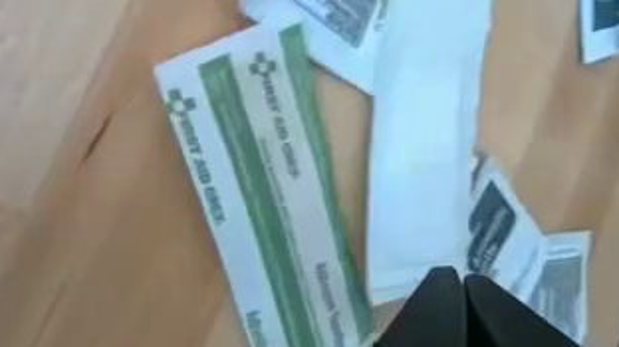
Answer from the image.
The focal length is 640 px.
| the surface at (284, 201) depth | 6 inches |
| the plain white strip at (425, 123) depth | 7 inches |
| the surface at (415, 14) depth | 6 inches |
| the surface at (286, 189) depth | 6 inches |
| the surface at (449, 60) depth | 7 inches |
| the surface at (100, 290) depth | 5 inches |
